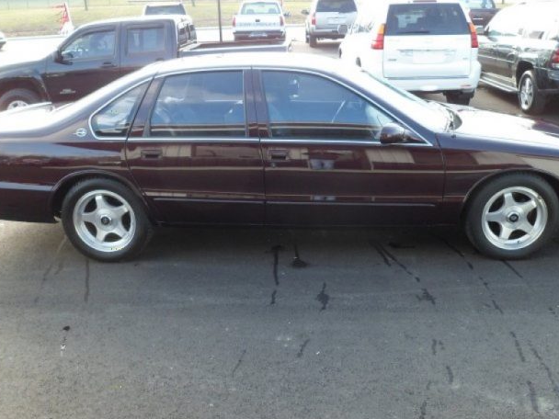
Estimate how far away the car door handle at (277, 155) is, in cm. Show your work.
Edge pixels: (268, 155), (289, 155)
Physical size ≈ 14.8 cm
Size in the image = 289 - 268 = 21 px
Focal length ≈ 580 px
Distance from the camera = focal length · physical size / size in the image = 580 · 14.8 / 21 = 408.8 cm
